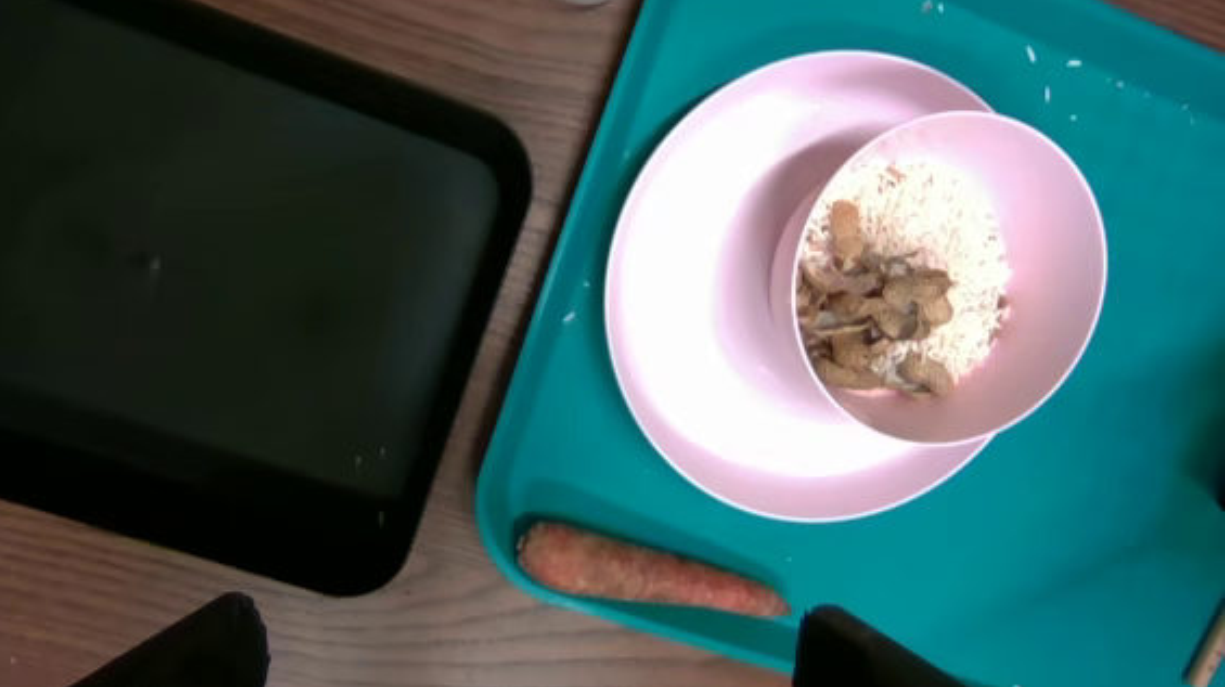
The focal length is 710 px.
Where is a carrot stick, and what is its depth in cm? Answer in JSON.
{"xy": [582, 564], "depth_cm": 28.6}
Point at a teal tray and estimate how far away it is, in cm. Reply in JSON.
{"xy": [1039, 577], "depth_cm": 33.2}
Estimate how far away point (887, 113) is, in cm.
27.9
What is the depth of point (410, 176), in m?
0.279
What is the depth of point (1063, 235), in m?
0.258
